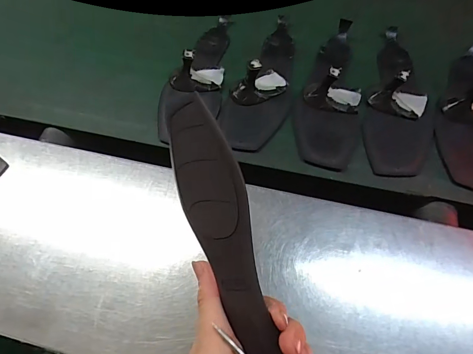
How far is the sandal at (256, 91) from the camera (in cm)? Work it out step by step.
Opposite edges: (294, 44), (230, 146)
True size ≈ 15.4 cm
Size in pixels = √((294 − 230)² + (146 − 44)²) = 120 px
Focal length ≈ 360 px
Depth = focal length × true size / size in pixels = 360 × 15.4 / 120 = 46.2 cm
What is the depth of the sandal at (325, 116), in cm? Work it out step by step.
Opposite edges: (341, 18), (333, 170)
True size ≈ 19.1 cm
Size in pixels = √((341 − 333)² + (170 − 18)²) = 152 px
Depth = focal length × true size / size in pixels = 360 × 19.1 / 152 = 45.2 cm
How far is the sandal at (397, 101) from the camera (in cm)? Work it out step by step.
Opposite edges: (398, 27), (397, 176)
True size ≈ 18.1 cm
Size in pixels = √((398 − 397)² + (176 − 27)²) = 149 px
Depth = focal length × true size / size in pixels = 360 × 18.1 / 149 = 43.7 cm
